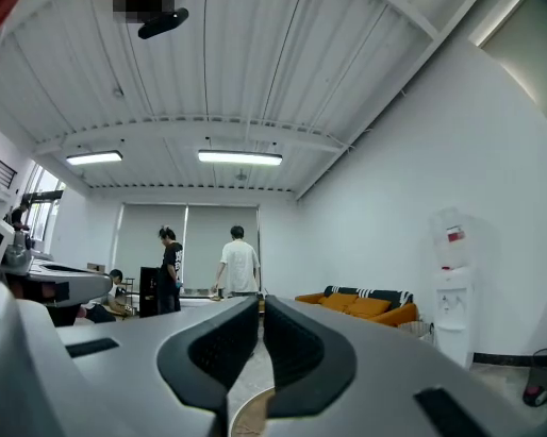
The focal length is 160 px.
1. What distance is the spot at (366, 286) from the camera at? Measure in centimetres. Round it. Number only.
191
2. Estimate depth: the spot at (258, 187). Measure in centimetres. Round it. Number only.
373
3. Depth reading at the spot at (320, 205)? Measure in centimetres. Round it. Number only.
308
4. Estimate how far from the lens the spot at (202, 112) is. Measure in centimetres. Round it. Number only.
169
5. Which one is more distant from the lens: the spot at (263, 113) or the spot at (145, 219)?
spot at (145, 219)
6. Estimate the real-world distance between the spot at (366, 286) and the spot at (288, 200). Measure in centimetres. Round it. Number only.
259
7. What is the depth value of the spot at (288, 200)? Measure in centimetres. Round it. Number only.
395
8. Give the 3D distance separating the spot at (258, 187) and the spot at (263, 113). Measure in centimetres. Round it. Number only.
202
